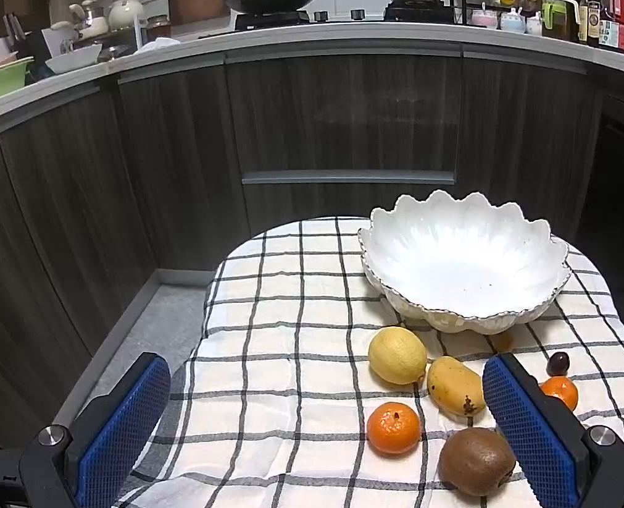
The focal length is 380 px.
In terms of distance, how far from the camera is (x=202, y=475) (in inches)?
11.43

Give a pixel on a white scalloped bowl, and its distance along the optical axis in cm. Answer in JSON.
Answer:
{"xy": [464, 261], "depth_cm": 53.0}

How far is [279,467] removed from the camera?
0.984 ft

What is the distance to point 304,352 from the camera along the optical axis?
42.0 centimetres

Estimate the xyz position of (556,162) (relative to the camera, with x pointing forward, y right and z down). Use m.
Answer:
(0.868, 0.672, -0.252)

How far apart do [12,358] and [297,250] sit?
0.69 metres

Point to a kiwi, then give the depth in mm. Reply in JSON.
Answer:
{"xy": [476, 461], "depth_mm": 242}

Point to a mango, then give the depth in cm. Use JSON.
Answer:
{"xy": [456, 385], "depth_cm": 32.1}

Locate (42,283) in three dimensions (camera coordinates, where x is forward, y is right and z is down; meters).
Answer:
(0.746, -0.651, 0.073)

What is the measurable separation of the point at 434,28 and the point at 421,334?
0.71 m

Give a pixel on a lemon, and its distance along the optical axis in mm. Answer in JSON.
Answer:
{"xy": [397, 355], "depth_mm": 351}

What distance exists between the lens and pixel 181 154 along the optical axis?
1033 millimetres

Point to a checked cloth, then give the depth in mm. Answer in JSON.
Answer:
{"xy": [282, 322], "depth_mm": 463}

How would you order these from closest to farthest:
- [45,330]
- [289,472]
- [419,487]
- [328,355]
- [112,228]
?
[419,487]
[289,472]
[328,355]
[45,330]
[112,228]

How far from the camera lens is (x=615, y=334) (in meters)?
0.37

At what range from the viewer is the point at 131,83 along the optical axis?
0.92 metres

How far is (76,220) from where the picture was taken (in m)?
0.87

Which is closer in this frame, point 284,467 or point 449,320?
point 284,467

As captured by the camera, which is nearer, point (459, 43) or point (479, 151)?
point (459, 43)

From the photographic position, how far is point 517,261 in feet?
1.64

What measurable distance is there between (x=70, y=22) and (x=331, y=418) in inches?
66.87

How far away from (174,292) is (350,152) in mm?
795
